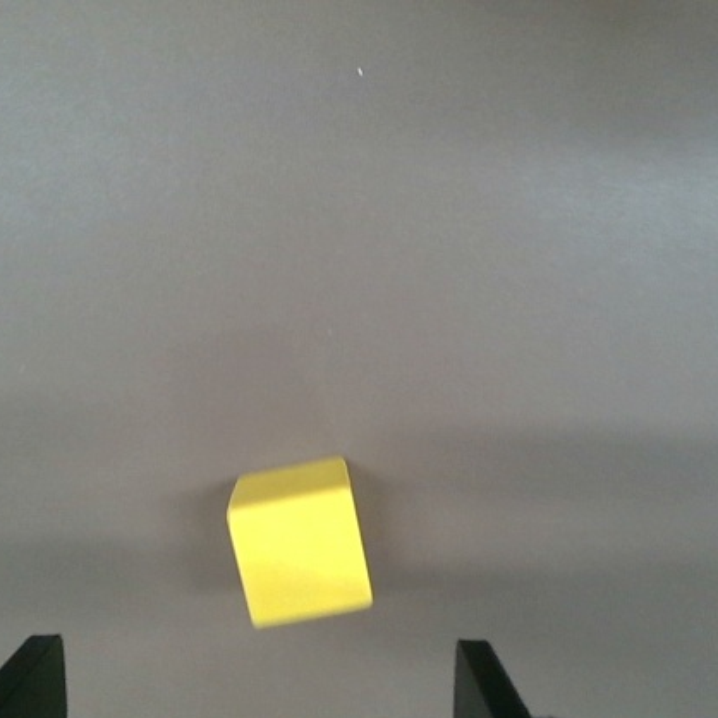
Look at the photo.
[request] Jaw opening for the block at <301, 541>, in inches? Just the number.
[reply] 2.0
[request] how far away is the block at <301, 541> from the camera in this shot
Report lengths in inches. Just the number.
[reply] 10.2
